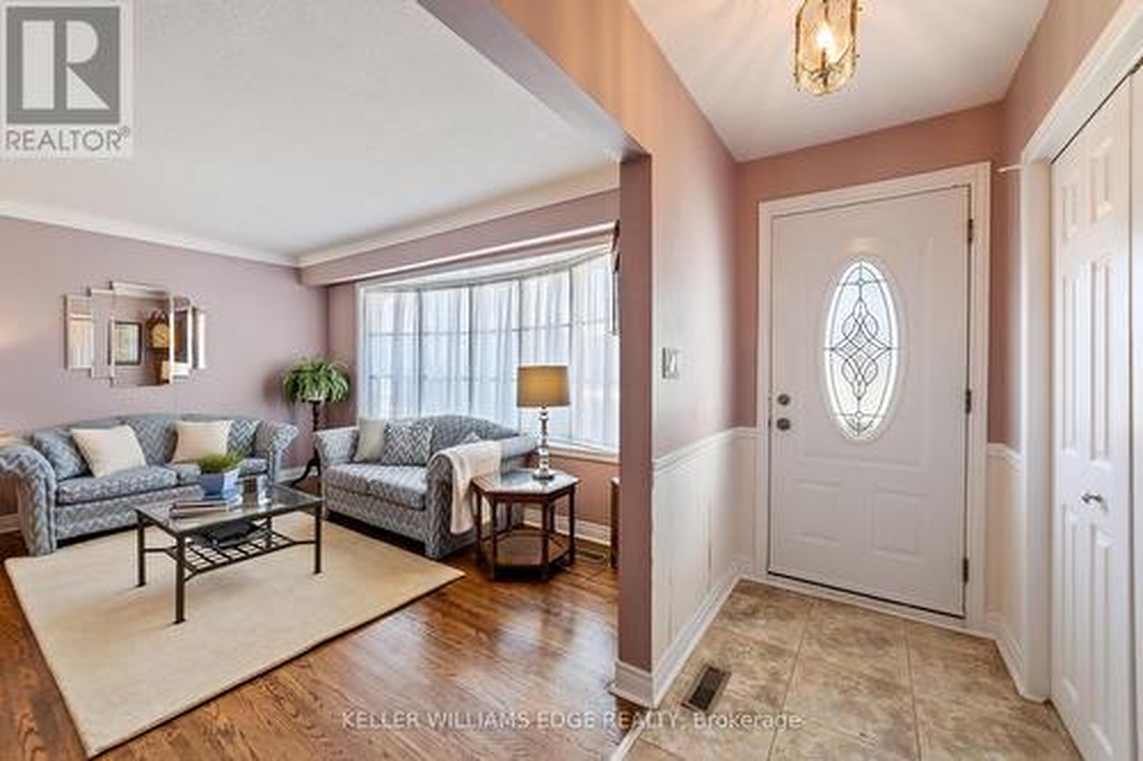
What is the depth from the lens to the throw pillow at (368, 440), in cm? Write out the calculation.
Edge pixels: (372, 418), (368, 462)
Physical size parallel to the image plane ≈ 38.6 cm
Size in pixels = √((372 − 368)² + (462 − 418)²) = 44 px
Focal length ≈ 480 px
Distance from the camera = focal length × physical size / size in pixels = 480 × 38.6 / 44 = 421.1 cm
